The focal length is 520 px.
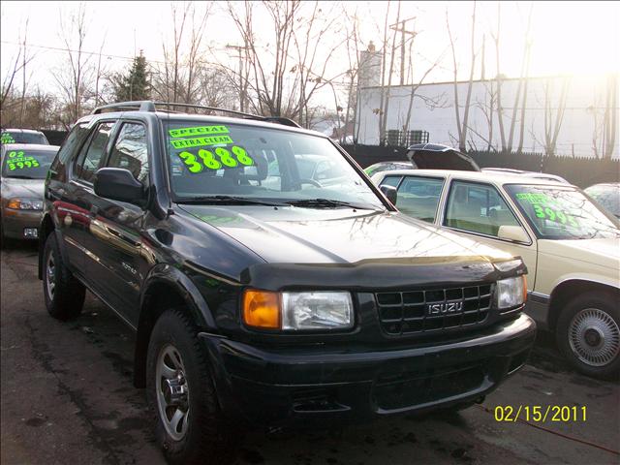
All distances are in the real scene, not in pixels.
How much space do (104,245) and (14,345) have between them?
1.36 metres

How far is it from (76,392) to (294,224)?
1913mm

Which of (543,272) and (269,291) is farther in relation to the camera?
(543,272)

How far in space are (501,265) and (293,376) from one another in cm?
135

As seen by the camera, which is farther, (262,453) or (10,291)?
(10,291)

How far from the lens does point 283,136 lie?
12.5ft

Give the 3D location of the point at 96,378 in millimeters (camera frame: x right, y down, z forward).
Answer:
(-1493, 1019, 3635)

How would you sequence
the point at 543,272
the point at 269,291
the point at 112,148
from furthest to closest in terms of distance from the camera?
the point at 543,272 > the point at 112,148 > the point at 269,291

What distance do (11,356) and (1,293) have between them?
2108 mm

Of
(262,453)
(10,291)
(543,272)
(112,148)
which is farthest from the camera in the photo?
(10,291)

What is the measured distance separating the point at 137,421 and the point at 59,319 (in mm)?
2156

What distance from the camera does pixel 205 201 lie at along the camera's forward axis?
297 cm

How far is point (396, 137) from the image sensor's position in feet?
98.4

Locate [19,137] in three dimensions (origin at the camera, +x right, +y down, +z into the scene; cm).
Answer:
(-789, -260, 1415)

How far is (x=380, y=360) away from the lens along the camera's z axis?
7.07ft

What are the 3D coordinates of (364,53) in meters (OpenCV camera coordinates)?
(1.94, -6.35, 18.47)

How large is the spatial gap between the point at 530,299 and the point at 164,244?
3.44 m

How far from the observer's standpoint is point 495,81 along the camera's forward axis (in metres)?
24.4

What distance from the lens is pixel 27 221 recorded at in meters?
7.18

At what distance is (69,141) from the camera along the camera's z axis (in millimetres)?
4945

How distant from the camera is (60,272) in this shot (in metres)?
4.56

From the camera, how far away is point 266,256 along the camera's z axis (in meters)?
2.21
